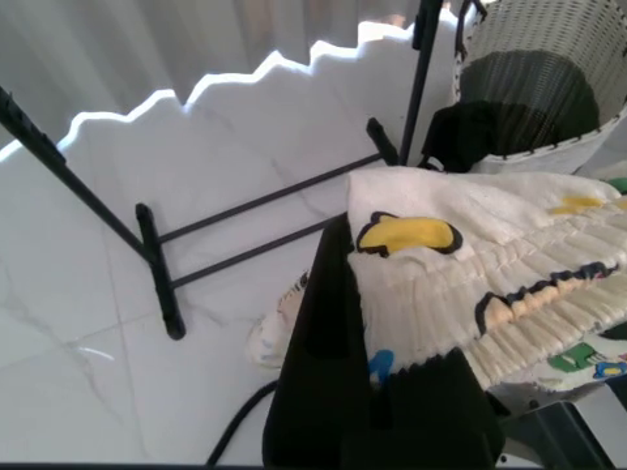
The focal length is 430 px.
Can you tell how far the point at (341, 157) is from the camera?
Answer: 4.1 feet
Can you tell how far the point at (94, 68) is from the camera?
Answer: 4.0 feet
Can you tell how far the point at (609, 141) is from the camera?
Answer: 4.1 feet
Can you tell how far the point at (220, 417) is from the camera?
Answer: 3.1 feet
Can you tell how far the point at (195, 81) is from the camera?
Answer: 4.5 feet
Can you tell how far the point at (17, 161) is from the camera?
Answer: 4.3 feet
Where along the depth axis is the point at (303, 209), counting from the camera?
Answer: 3.9 feet
